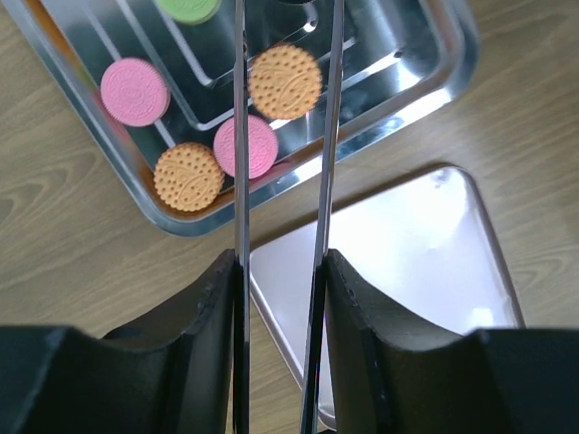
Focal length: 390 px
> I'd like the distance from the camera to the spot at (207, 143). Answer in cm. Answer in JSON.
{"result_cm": 28.1}
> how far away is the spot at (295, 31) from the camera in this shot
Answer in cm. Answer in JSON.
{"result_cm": 26.0}
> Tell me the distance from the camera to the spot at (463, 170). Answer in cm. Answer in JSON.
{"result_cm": 28.3}
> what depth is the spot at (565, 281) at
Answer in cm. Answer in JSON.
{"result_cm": 31.1}
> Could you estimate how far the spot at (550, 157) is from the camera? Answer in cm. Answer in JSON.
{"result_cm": 28.3}
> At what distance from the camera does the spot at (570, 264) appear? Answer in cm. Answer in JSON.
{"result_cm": 30.7}
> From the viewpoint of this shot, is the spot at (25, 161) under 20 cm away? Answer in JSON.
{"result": false}
